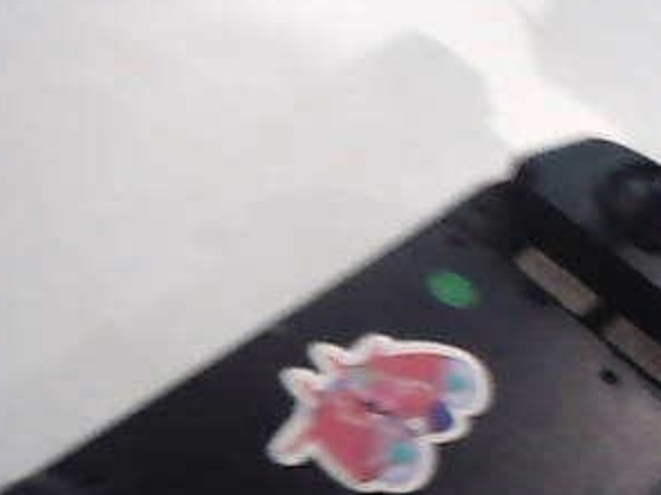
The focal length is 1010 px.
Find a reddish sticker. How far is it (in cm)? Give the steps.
Pixel: (382, 411)
Endpoints: (292, 400), (469, 429)
Apparent span = √((469 − 292)² + (429 − 400)²) = 179 px
True span ≈ 3.7 cm
Depth = focal length × true span / apparent span = 1010 × 3.7 / 179 = 20.9 cm
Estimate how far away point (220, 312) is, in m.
0.236
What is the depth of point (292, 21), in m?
0.305
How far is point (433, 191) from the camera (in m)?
0.288
